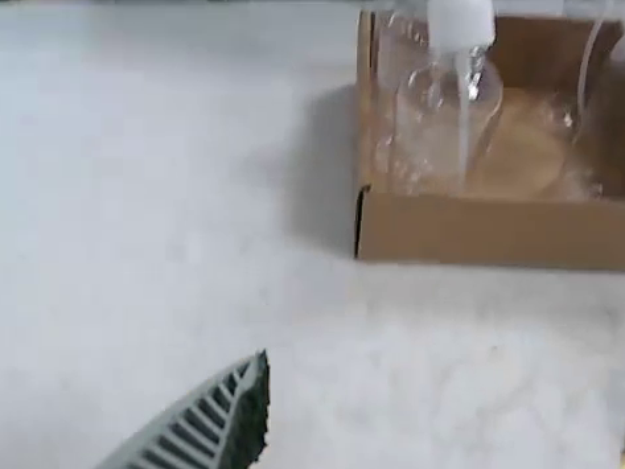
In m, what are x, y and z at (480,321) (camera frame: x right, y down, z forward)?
(0.079, 0.041, 0.280)

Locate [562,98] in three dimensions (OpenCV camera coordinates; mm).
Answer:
(167, -91, 401)

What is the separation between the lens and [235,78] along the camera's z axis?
437 mm

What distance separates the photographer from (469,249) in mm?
300

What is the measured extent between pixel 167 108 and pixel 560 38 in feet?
0.862

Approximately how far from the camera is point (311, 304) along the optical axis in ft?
0.959

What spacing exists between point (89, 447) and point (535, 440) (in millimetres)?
180

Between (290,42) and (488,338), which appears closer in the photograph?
(488,338)

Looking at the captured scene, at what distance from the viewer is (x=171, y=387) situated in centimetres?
25.8

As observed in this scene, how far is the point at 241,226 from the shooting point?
0.332m

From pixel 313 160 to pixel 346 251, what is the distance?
0.265 ft

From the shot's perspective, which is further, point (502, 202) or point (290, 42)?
point (290, 42)

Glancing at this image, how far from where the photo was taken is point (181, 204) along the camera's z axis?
0.345 meters

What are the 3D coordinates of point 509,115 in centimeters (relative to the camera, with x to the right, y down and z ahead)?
(13.0, -7.9, 39.6)

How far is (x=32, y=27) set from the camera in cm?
48.4

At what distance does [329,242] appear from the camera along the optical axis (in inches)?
12.61

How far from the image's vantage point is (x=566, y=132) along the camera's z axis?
381 millimetres

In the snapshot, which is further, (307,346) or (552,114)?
(552,114)

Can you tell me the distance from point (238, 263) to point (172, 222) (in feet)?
0.165

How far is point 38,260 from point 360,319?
169 mm

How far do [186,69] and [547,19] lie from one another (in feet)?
0.819
